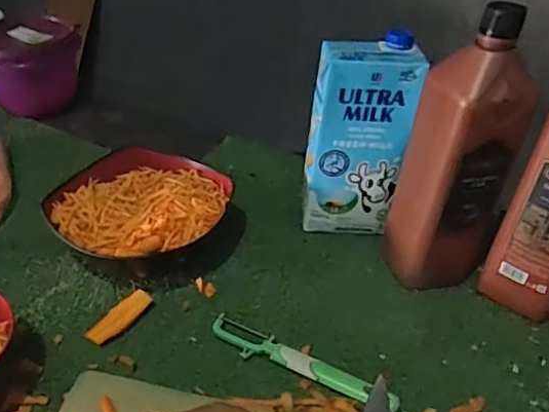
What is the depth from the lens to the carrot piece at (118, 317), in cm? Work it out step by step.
Opposite edges: (91, 342), (148, 293)
Real size across the view ≈ 7.2 cm
Size in the image = sqrt((148 - 91)^2 + (342 - 293)^2) = 75 px
Focal length ≈ 580 px
Distance from the camera = focal length * real size / size in the image = 580 * 7.2 / 75 = 55.7 cm
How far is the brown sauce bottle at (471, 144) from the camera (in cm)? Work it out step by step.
Opposite edges: (511, 1), (415, 288)
Real size across the view ≈ 27.6 cm
Size in the image = sqrt((511 - 415)^2 + (288 - 1)^2) = 303 px
Distance from the camera = focal length * real size / size in the image = 580 * 27.6 / 303 = 52.8 cm
